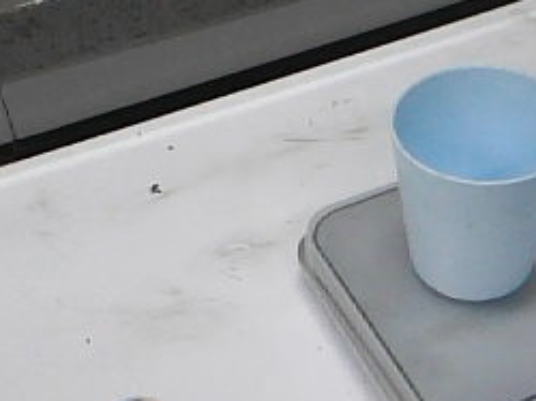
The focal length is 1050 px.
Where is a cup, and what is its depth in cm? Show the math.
Location: (481, 134)
Edge pixels: (444, 294), (498, 69)
Size in the image = √((498 - 444)² + (294 - 69)²) = 231 px
True size ≈ 9.9 cm
Distance = focal length · true size / size in the image = 1050 · 9.9 / 231 = 45.0 cm
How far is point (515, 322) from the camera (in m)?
0.455
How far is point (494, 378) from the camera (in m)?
0.435
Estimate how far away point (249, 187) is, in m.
0.576
